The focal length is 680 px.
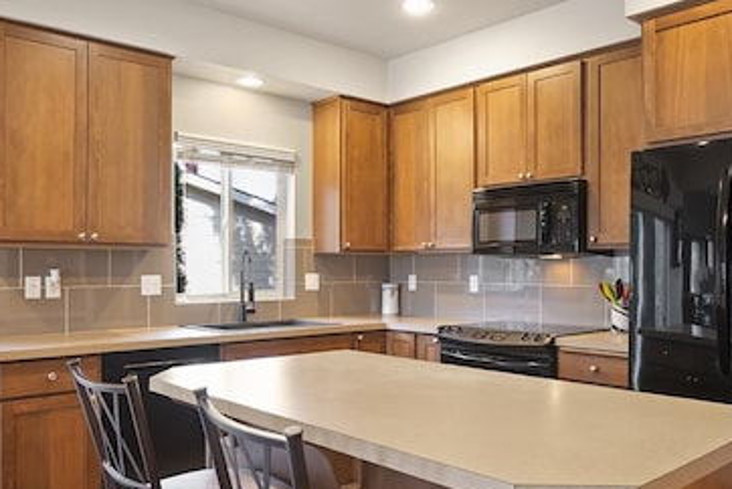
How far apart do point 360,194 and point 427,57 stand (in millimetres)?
1011

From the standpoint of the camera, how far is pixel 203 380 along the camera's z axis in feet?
6.46

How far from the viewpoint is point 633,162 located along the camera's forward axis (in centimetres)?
296

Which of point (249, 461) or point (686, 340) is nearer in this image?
point (249, 461)

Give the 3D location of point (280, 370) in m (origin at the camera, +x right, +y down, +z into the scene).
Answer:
(-0.27, 0.41, 2.19)

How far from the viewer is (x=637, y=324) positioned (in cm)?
288

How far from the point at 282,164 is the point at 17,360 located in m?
2.27

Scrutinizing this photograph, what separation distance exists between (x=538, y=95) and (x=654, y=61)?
2.94 feet

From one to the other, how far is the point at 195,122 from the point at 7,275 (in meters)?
1.42

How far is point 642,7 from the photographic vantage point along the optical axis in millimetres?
3076

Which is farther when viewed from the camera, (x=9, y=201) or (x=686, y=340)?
(x=9, y=201)

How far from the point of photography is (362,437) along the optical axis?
1.33 m

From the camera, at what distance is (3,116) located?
3.21 m

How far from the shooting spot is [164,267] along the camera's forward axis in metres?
4.07

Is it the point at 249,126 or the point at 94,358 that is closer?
the point at 94,358

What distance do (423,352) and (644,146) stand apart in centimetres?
174

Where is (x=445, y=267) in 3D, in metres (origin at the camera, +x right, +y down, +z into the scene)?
(0.56, 0.17, 4.78)

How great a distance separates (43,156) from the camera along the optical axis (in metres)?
3.32

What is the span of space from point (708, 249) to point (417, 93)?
245 centimetres

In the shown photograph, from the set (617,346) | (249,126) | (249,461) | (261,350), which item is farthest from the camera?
(249,126)

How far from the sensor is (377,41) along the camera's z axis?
4.47 m

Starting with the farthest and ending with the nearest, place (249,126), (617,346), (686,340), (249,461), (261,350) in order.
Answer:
(249,126) → (261,350) → (617,346) → (686,340) → (249,461)

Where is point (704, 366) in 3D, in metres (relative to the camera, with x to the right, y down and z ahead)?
(1.32, 0.48, 2.62)
